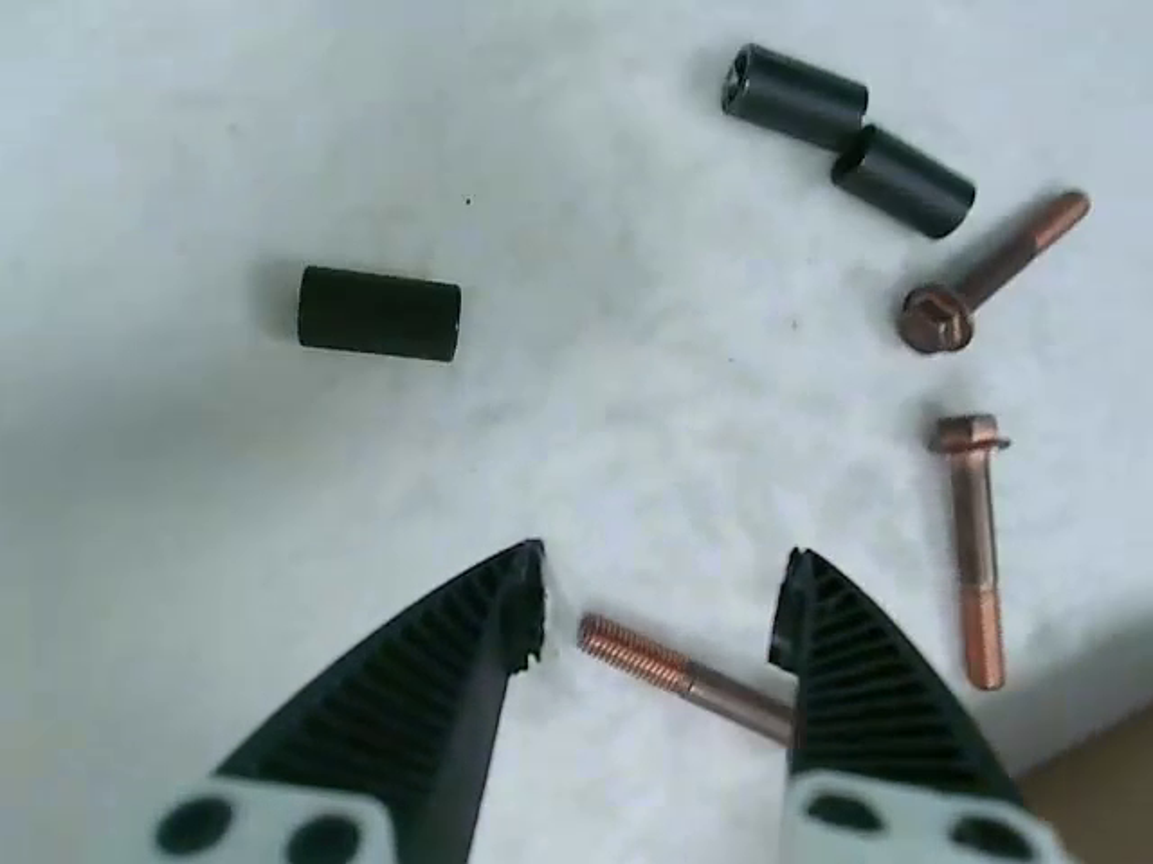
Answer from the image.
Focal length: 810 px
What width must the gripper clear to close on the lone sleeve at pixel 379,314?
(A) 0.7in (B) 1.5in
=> A
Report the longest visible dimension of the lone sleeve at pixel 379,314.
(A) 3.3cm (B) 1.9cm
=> A
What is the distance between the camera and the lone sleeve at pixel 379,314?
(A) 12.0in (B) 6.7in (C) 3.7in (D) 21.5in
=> B
